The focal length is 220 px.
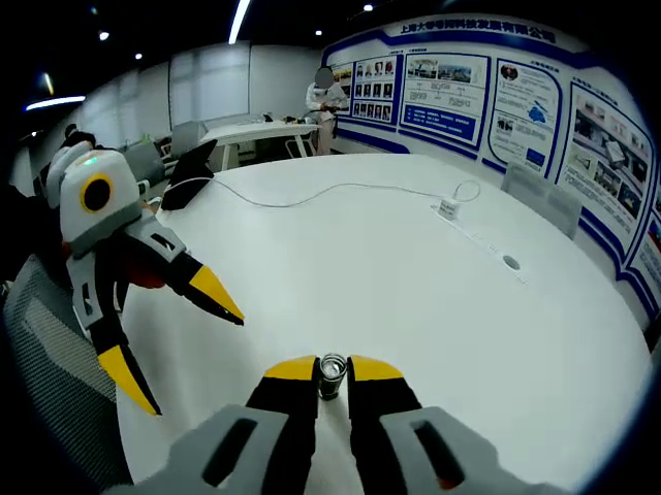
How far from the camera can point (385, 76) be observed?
219.5 cm

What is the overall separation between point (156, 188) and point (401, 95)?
3004 millimetres

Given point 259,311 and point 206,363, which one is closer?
point 206,363

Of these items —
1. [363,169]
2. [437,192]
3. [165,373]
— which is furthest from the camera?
[363,169]

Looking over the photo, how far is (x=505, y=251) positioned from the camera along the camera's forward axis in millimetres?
331

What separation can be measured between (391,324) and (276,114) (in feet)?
15.544

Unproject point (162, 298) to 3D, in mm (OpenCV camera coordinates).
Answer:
(-215, 55, 207)

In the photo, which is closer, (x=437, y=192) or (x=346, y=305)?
(x=346, y=305)

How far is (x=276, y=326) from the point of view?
200 millimetres

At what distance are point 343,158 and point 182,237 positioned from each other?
1.999 feet

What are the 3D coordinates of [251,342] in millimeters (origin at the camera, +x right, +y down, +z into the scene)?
(-78, 83, 183)

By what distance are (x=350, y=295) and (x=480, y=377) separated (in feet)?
0.559

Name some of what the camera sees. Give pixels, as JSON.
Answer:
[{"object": "end spring", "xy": [332, 365]}]

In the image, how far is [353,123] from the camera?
3.193 meters

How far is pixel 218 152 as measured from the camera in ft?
6.850

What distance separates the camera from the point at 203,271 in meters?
0.131

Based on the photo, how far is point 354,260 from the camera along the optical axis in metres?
0.287

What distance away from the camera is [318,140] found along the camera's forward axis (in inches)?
89.40
